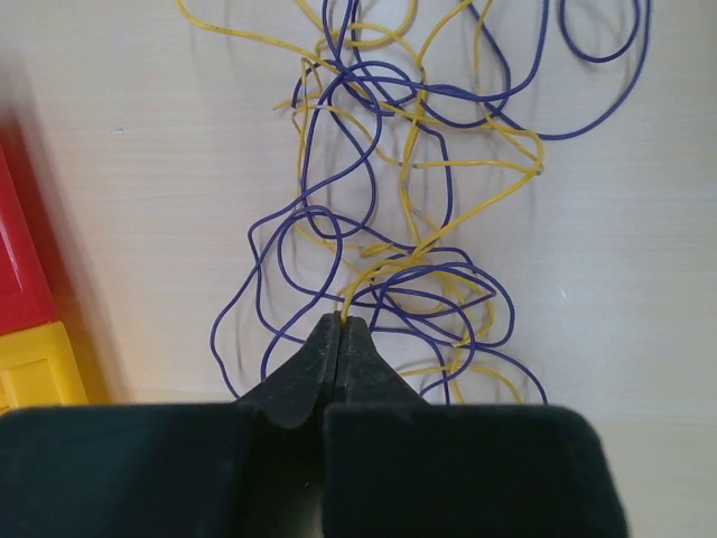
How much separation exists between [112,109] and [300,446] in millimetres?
228

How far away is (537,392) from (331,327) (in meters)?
0.125

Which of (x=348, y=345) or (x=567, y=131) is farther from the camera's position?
(x=567, y=131)

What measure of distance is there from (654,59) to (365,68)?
11.7cm

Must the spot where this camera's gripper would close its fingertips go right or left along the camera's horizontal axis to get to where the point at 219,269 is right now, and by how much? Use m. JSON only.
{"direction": "left", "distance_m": 0.066}

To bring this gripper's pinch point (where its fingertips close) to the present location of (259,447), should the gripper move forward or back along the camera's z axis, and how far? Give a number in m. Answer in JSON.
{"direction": "back", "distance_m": 0.108}

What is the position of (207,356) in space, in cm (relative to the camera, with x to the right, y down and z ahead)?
(-8.1, 4.3, 22.9)

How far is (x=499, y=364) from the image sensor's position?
0.671ft

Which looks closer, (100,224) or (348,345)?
(348,345)

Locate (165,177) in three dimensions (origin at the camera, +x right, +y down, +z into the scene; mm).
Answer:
(-97, -48, 216)

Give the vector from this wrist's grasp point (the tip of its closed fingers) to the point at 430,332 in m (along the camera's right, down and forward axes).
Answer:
(0.038, 0.011, 0.057)

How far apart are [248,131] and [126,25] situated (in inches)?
3.08

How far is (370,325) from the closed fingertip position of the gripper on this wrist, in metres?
0.063

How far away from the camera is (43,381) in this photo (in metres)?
0.201

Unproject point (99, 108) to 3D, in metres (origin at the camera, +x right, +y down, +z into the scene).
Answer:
(-0.131, -0.083, 0.216)

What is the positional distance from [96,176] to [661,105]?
0.859 feet

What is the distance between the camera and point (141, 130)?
0.214 metres

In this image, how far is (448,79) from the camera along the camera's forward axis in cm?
18.7

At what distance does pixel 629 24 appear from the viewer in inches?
6.82

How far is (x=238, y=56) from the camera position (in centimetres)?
20.0

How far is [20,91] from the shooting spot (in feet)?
0.725

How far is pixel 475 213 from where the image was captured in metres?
0.195

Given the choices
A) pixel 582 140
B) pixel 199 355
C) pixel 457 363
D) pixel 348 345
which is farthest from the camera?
pixel 199 355

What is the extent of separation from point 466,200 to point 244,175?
0.343ft

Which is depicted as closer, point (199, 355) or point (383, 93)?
point (383, 93)

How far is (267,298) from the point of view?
21.8cm

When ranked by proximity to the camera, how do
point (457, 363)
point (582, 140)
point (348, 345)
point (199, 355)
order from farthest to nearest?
point (199, 355), point (457, 363), point (582, 140), point (348, 345)
